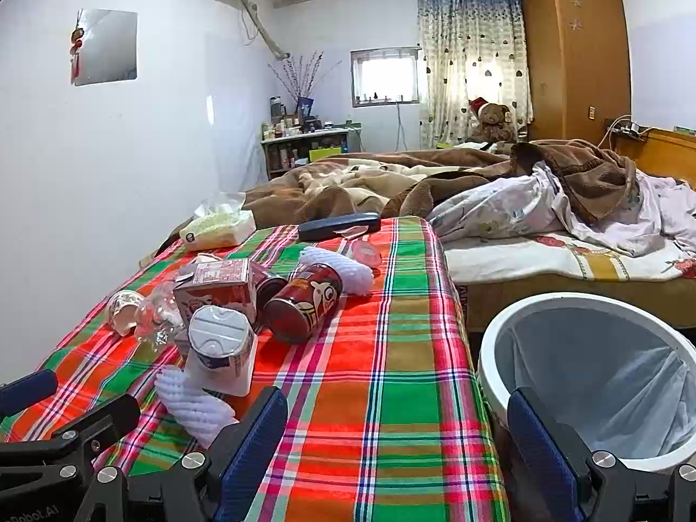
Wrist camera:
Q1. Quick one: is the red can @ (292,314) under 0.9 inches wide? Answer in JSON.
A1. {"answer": false}

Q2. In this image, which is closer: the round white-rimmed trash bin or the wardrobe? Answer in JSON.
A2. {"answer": "round white-rimmed trash bin"}

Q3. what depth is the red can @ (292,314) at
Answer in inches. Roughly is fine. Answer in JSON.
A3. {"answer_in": 12}

